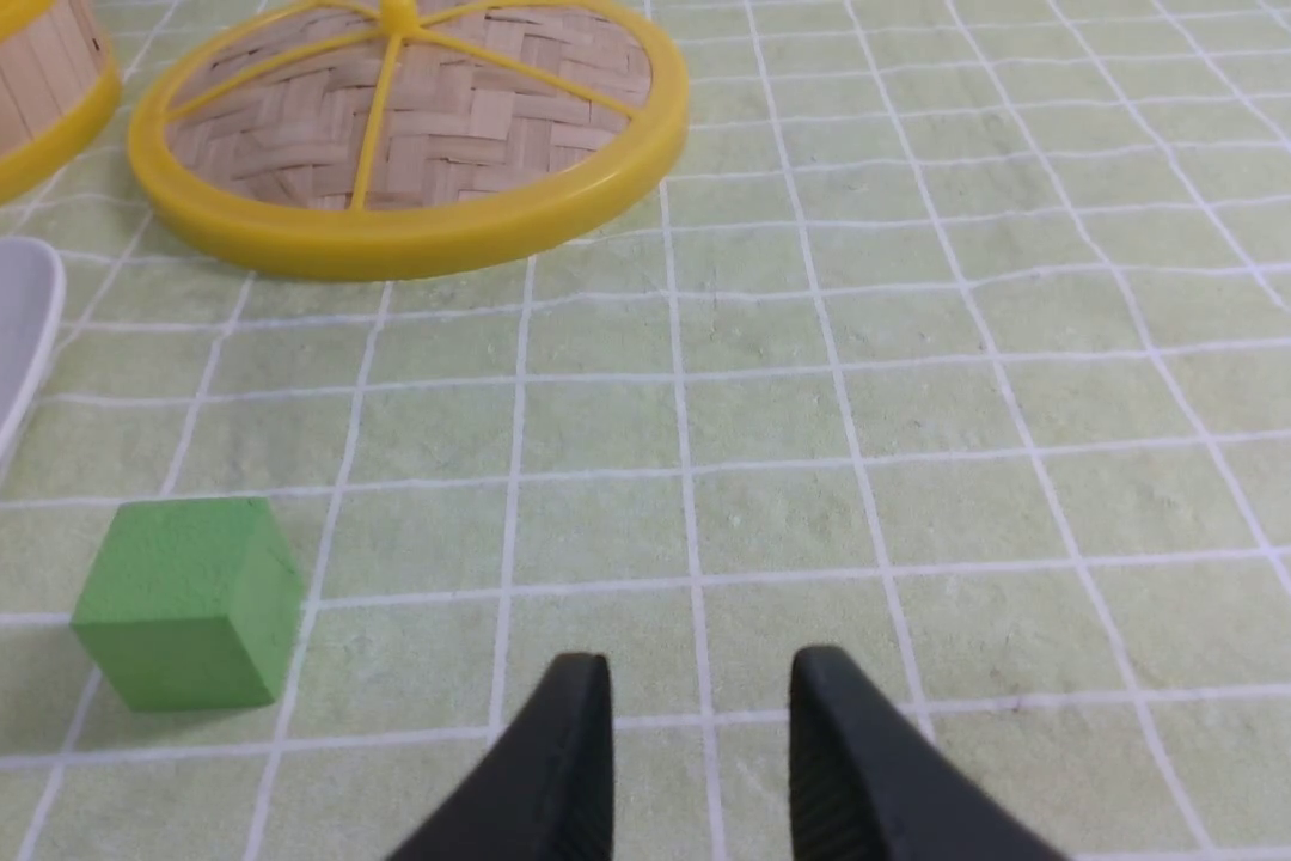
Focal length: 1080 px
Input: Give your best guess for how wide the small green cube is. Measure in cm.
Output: My estimate is 5.2 centimeters.
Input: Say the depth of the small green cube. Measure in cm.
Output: 22.9 centimeters, roughly.
